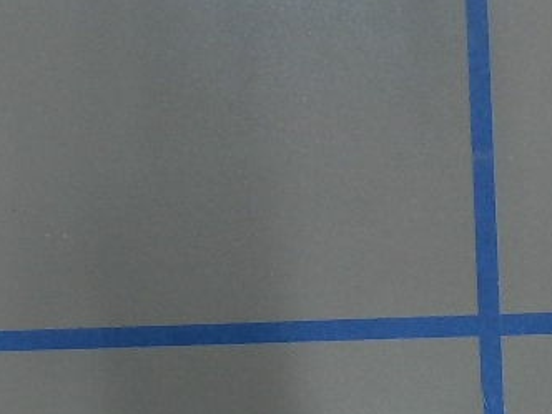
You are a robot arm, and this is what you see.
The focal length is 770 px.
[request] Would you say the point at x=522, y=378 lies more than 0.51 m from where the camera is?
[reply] Nope
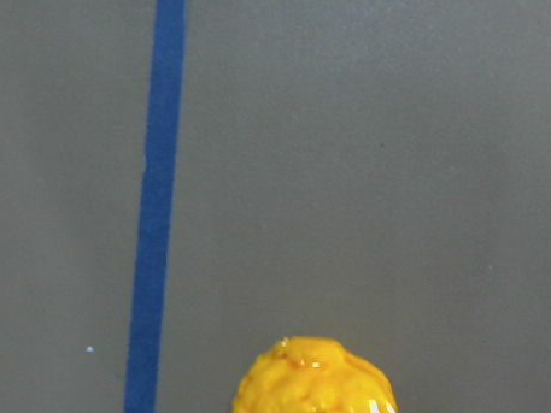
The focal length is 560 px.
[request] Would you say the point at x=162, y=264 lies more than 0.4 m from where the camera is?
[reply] Nope
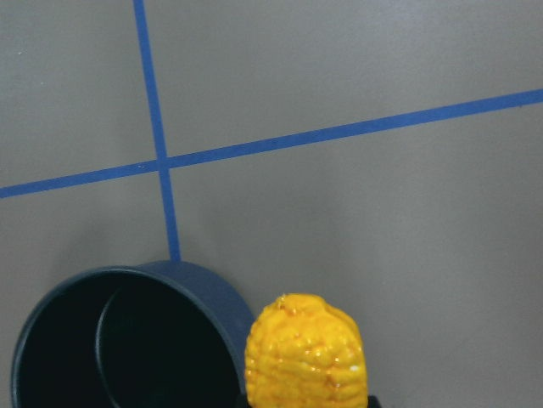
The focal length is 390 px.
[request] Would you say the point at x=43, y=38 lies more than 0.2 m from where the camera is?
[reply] Yep
